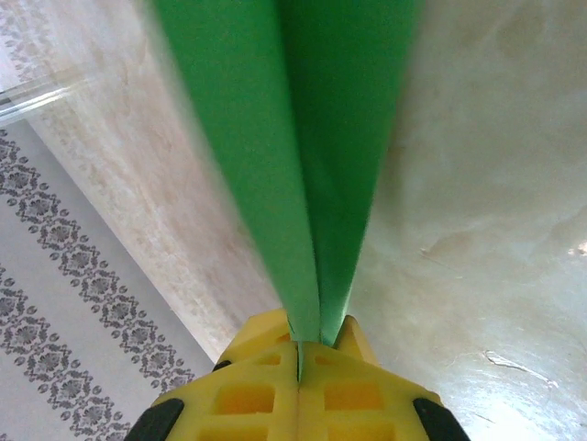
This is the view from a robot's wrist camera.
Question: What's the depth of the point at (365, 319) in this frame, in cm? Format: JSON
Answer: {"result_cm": 17.1}

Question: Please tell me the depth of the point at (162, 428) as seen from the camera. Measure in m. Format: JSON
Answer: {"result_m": 0.055}

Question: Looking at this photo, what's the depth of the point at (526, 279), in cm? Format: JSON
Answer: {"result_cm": 9.6}

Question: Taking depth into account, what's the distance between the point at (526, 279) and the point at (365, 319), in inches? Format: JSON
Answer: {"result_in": 3.4}

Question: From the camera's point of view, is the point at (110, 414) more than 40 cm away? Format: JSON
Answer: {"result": true}

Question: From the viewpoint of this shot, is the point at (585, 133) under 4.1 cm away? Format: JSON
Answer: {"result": false}

